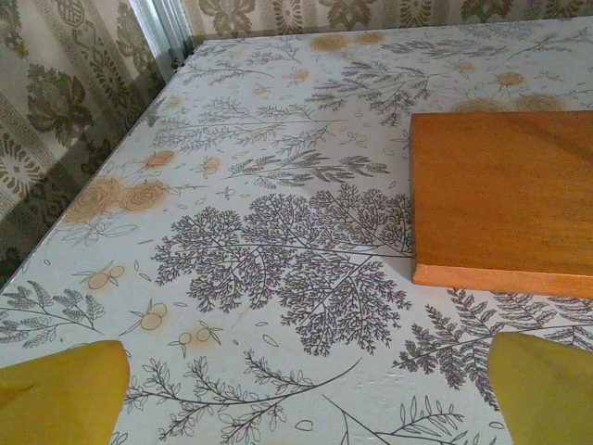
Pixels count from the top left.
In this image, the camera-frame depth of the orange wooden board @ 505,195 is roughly 18.1 centimeters.
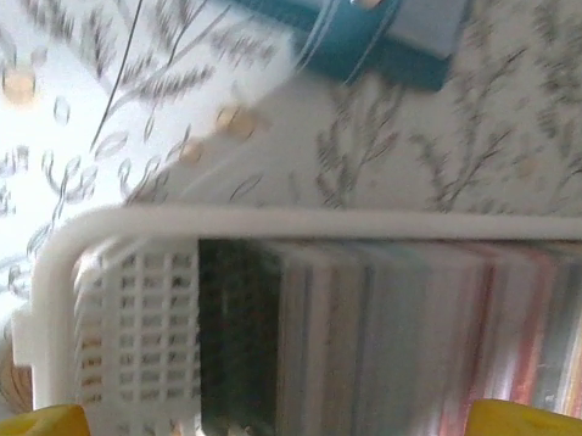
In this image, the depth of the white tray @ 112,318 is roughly 16.1 centimeters.
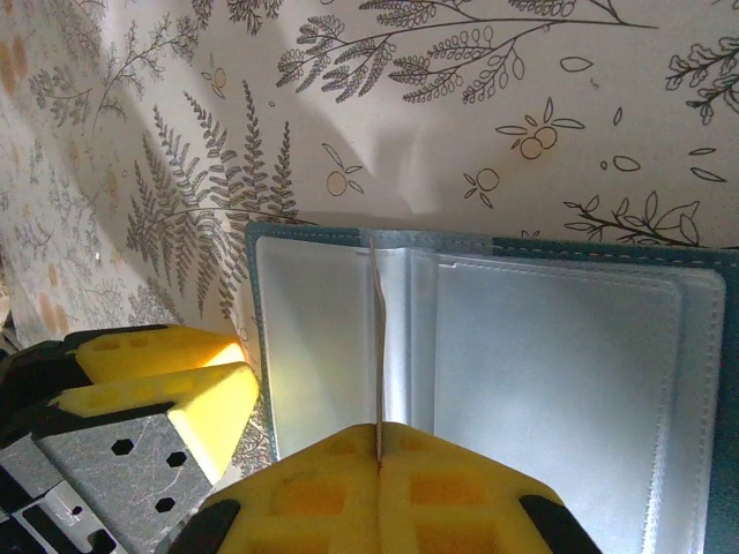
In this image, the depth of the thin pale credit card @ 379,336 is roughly 13.6 centimeters.
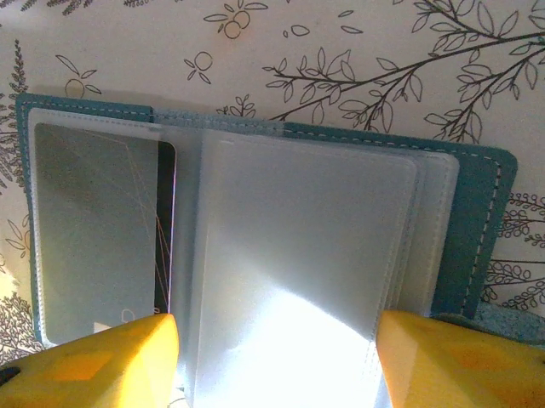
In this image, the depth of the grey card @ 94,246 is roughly 11.3 centimeters.
